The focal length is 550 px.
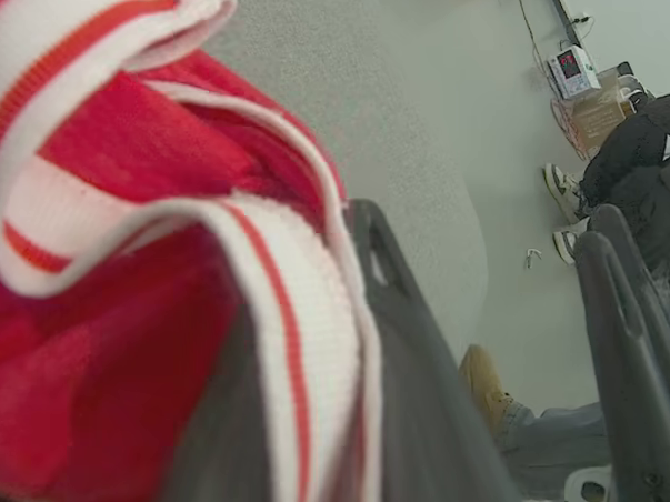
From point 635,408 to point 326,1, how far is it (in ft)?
1.163

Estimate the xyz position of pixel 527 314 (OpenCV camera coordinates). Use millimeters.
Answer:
(599, 195, 1742)

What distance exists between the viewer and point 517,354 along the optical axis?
1605mm

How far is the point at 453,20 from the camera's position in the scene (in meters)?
2.074

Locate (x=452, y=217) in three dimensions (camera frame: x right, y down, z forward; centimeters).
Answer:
(10.4, -3.1, 48.2)

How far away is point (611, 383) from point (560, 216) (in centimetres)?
234.3

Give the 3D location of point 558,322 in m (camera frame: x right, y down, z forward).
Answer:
(0.769, 0.243, 1.930)

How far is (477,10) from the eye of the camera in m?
2.373

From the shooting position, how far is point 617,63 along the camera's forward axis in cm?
352.0

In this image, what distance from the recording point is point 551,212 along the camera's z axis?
2.271 meters

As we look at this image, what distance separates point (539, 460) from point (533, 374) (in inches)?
28.18

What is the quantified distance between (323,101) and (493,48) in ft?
7.560

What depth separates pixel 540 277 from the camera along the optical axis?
194.0 cm

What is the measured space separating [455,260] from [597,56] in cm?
374.1

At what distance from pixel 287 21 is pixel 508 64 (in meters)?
2.398

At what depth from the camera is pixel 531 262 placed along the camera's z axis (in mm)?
1916

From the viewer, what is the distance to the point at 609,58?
3.523 metres

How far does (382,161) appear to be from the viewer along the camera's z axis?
402 mm
